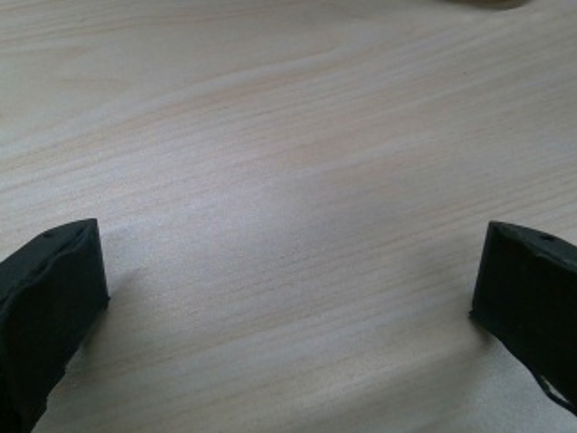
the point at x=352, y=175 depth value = 11.7cm.
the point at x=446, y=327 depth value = 9.9cm.
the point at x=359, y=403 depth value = 9.0cm.
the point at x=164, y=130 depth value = 11.9cm.
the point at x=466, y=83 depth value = 13.7cm.
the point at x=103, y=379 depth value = 8.7cm.
